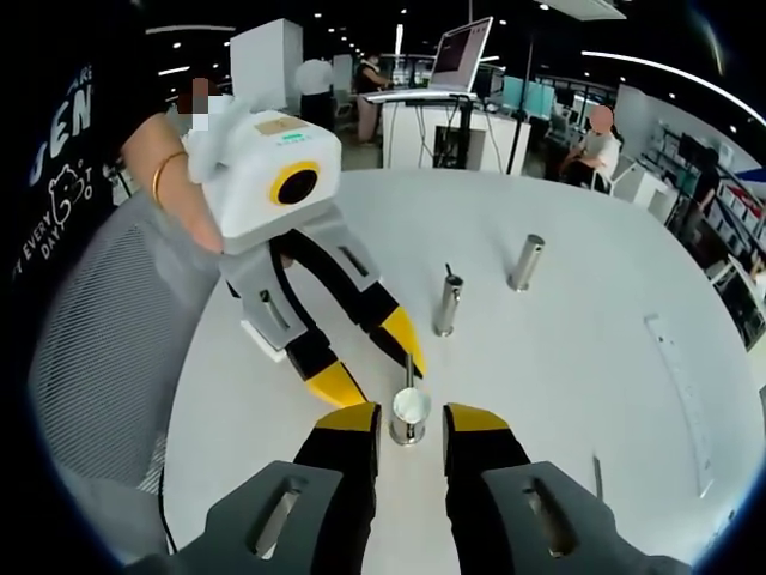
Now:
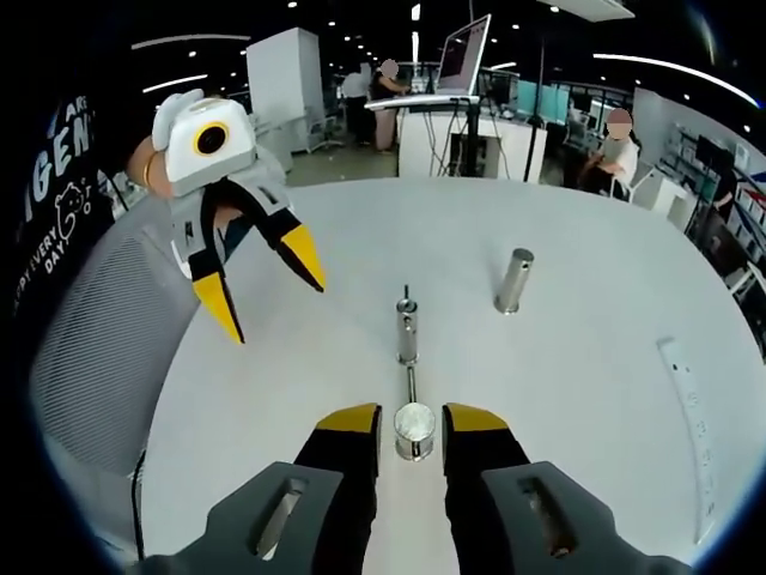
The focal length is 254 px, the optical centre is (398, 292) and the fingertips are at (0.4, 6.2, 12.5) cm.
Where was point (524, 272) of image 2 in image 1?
[536, 254]
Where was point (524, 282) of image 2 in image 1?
[535, 263]
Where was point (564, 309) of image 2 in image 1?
[566, 288]
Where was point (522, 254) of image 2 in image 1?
[534, 239]
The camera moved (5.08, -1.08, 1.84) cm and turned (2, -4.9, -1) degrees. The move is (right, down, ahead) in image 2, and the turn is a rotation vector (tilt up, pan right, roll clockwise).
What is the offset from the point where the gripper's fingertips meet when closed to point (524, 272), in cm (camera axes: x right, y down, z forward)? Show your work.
In image 1: (536, 254)
Lens distortion: too large to triangulate
Estimated depth: about 19.8 cm
Right of the camera: about 10.7 cm
Down from the camera: about -1.7 cm
Offset = (right, down, depth) - fingertips = (10.7, -1.7, 19.8) - (0.4, 6.2, 12.5) = (10.3, -7.9, 7.3) cm
Would closing now pinch that exact spot? no
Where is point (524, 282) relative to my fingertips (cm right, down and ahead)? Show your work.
In image 1: (535, 263)
Lens distortion: too large to triangulate
Estimated depth: about 20.8 cm
Right of the camera: about 11.3 cm
Down from the camera: about -0.9 cm
Offset = (right, down, depth) - fingertips = (11.3, -0.9, 20.8) - (0.4, 6.2, 12.5) = (10.9, -7.1, 8.3) cm
Would closing now pinch that exact spot? no
